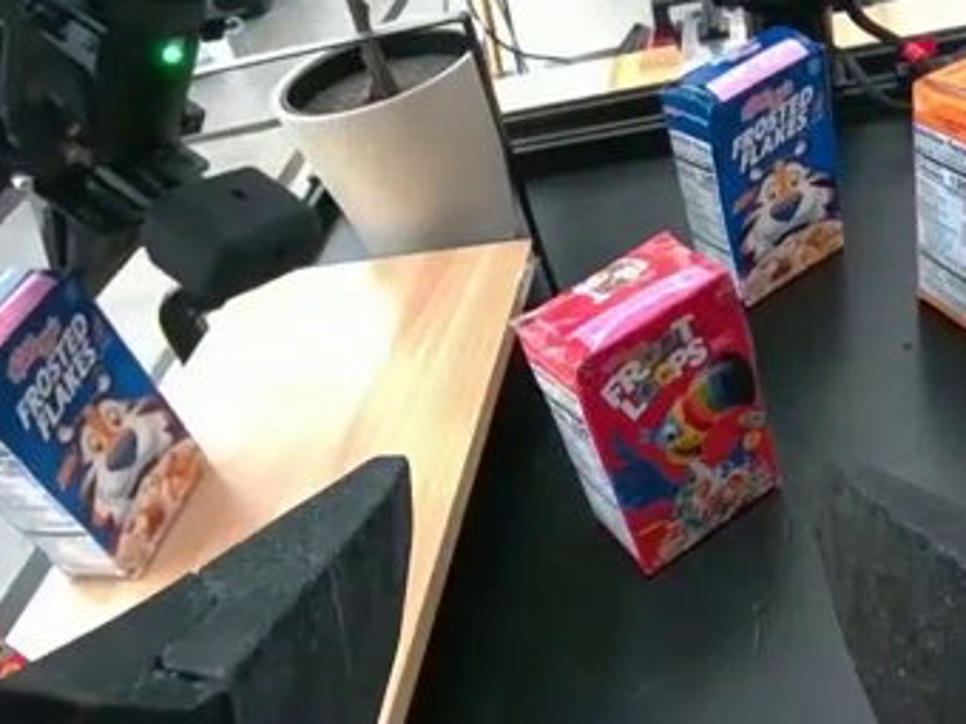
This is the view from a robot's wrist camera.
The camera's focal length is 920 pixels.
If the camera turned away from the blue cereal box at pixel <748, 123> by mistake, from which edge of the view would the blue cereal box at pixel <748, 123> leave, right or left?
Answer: right
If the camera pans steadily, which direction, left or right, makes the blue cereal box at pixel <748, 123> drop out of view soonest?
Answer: left
